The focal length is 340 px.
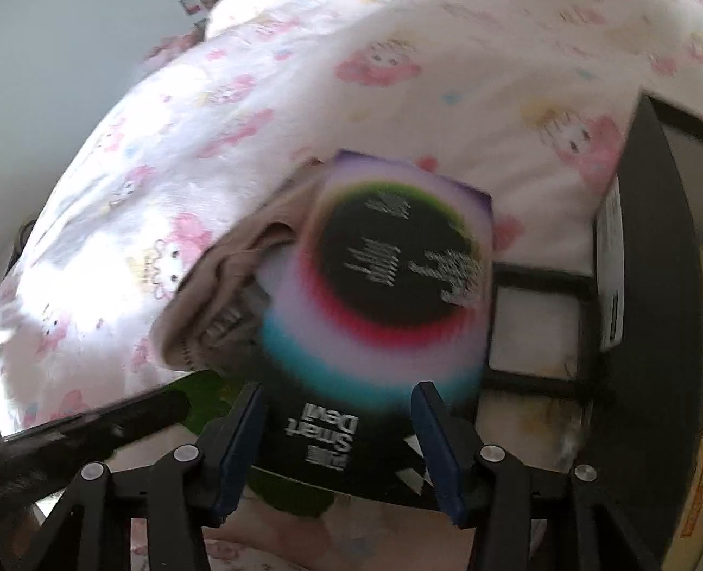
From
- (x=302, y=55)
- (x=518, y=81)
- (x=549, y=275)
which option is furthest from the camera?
(x=302, y=55)

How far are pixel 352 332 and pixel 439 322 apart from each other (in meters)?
0.04

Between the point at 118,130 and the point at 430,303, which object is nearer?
the point at 430,303

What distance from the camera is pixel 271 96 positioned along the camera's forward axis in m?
0.33

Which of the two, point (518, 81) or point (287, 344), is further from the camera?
point (518, 81)

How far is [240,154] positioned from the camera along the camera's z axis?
0.29m

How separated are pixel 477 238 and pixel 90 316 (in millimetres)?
356

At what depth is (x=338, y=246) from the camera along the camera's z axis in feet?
0.51

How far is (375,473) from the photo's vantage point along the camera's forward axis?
114 millimetres

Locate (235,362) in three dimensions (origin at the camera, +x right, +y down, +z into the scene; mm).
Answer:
(-58, 38, 158)

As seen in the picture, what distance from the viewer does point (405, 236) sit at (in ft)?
0.52

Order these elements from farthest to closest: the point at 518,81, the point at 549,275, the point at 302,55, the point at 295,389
1. the point at 302,55
2. the point at 518,81
3. the point at 549,275
4. the point at 295,389

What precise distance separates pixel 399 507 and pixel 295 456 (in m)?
0.07

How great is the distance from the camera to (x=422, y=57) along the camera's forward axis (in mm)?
274

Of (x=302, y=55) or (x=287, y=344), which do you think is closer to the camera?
(x=287, y=344)

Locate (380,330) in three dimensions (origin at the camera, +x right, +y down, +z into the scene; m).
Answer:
(0.012, 0.019, 0.139)

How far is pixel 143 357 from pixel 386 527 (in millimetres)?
223

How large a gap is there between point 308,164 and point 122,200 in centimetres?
26.9

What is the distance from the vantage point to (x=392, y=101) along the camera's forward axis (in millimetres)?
270

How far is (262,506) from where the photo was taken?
0.16 metres

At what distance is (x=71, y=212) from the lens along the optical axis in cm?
36.6

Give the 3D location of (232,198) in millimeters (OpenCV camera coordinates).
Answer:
(-102, -76, 269)

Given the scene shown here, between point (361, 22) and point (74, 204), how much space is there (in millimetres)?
495
